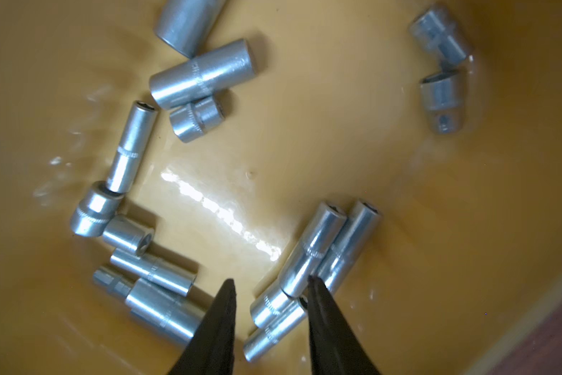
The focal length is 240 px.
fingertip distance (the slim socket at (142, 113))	98 mm.
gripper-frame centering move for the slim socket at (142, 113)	66 mm to the left, 54 mm up.
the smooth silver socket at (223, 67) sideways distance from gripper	24 mm to the left.
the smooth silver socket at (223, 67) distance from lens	104 mm.
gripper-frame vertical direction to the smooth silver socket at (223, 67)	Up.
